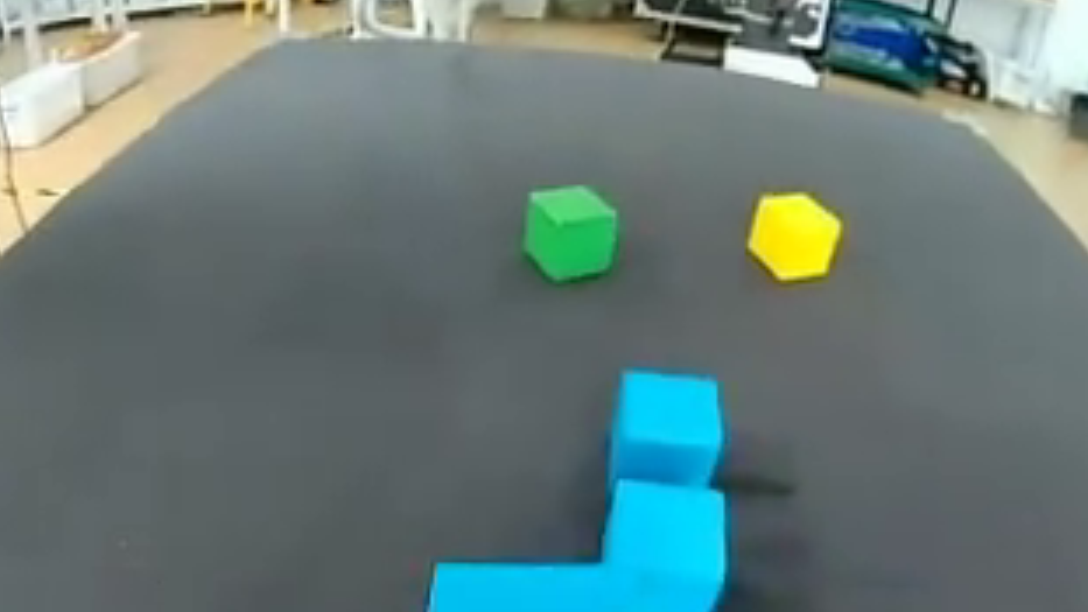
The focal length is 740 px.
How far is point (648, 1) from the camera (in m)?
3.381
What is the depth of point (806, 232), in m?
0.334
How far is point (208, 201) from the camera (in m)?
0.366
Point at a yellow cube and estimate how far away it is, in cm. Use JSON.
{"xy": [795, 236], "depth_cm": 33.4}
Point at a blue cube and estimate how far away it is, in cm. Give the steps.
Pixel: (669, 435)
Opposite edges: (613, 425), (725, 434)
Size in the image = sqrt((725 - 613)^2 + (434 - 425)^2) = 112 px
Real size ≈ 3.4 cm
Distance from the camera = focal length * real size / size in the image = 740 * 3.4 / 112 = 22.5 cm
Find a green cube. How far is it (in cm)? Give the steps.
Pixel: (571, 225)
Opposite edges: (526, 234), (617, 234)
Size in the image = 617 - 526 = 91 px
Real size ≈ 4.0 cm
Distance from the camera = focal length * real size / size in the image = 740 * 4.0 / 91 = 32.5 cm
